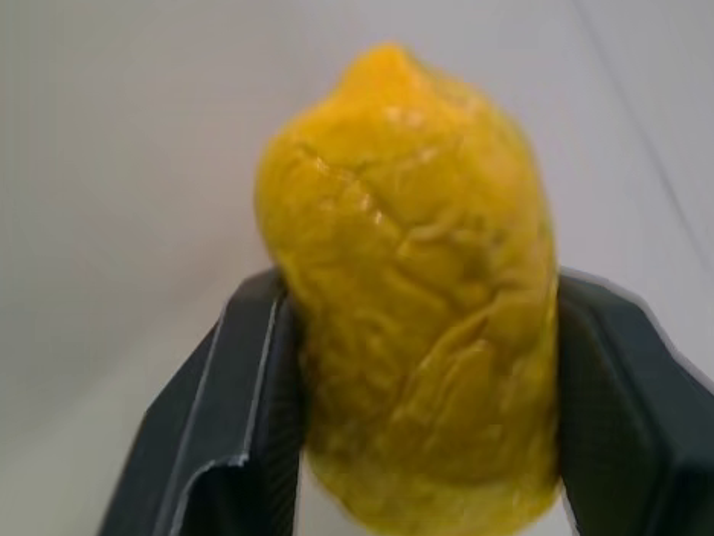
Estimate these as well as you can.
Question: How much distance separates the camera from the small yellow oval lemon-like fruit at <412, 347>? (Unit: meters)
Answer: 0.073

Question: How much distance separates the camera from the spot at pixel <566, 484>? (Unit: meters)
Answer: 0.077

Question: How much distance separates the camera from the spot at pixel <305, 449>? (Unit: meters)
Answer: 0.082

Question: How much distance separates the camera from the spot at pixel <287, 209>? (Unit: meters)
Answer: 0.078

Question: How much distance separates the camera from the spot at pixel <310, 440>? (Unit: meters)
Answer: 0.081

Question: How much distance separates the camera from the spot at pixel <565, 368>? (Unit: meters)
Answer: 0.076

